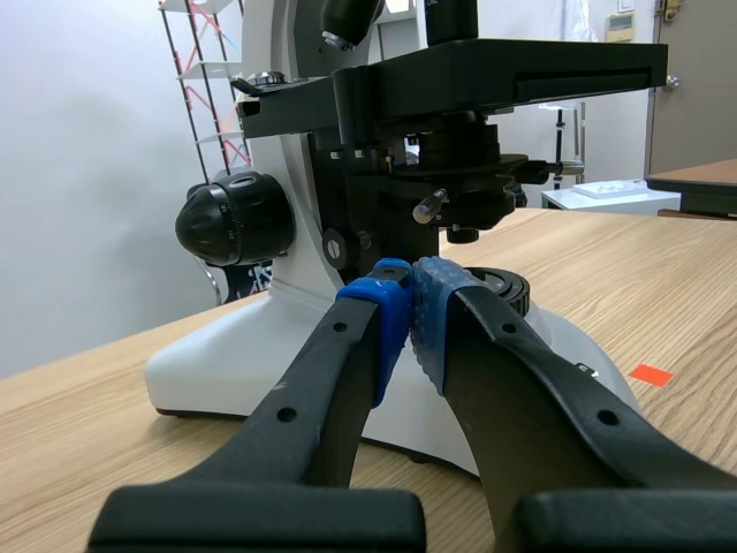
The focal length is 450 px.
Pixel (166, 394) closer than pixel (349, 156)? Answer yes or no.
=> No
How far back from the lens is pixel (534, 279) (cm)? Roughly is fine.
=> 47 cm
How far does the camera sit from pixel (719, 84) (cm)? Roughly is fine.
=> 200 cm
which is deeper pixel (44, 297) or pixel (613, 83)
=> Pixel (44, 297)
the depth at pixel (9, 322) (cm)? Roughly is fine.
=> 101 cm
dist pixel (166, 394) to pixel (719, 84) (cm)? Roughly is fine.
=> 259 cm
